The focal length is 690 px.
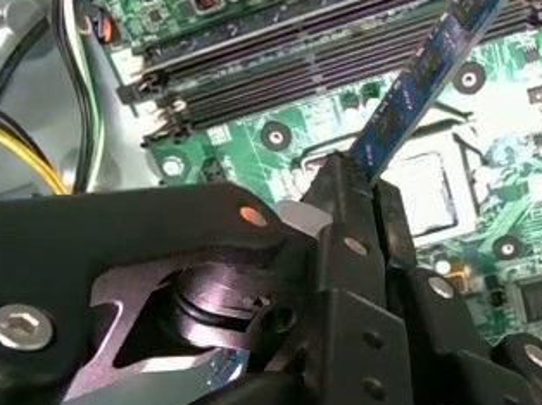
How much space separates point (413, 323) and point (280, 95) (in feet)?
0.502

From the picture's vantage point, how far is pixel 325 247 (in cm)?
12.5

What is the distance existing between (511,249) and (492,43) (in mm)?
86

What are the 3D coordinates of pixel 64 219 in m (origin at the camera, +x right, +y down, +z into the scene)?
(-0.028, 0.002, 0.094)

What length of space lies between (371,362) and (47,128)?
228mm

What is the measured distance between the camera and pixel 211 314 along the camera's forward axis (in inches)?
4.62

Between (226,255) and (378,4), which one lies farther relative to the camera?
(378,4)

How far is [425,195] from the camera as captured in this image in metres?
0.266

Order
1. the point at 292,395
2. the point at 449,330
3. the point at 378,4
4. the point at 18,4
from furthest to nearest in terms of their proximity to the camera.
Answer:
1. the point at 18,4
2. the point at 378,4
3. the point at 449,330
4. the point at 292,395

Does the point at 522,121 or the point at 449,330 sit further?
the point at 522,121

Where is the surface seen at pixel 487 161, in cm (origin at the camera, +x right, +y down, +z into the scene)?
(8.4, -1.6, 26.2)

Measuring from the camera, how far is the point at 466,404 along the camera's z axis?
93 mm

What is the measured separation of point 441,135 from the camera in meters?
0.256

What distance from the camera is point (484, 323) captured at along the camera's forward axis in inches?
11.68

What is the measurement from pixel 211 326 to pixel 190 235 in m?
0.021

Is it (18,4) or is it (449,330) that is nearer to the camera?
(449,330)

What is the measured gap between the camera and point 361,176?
0.166 m

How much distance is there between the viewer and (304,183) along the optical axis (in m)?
0.271

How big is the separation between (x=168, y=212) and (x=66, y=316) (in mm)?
30

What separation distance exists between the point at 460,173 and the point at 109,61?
13.9cm

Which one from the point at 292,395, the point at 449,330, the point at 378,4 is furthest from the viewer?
the point at 378,4

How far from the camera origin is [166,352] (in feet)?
0.382

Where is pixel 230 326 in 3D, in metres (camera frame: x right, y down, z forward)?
(-0.007, 0.022, 0.118)
